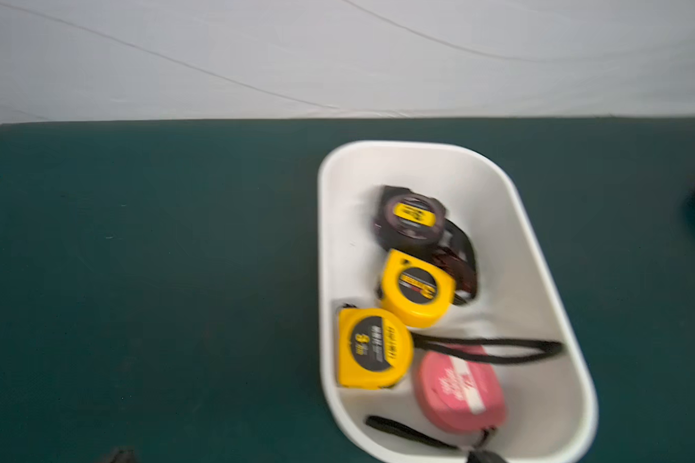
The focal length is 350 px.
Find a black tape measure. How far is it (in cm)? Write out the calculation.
Pixel: (412, 226)
Endpoints: (379, 199), (477, 277)
Size in the image = √((477 − 379)² + (277 − 199)²) = 125 px
Real size ≈ 10.7 cm
Depth = focal length × real size ÷ size in the image = 350 × 10.7 ÷ 125 = 30.0 cm
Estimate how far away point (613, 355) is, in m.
0.286
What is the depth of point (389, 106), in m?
0.422
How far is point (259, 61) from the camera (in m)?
0.357
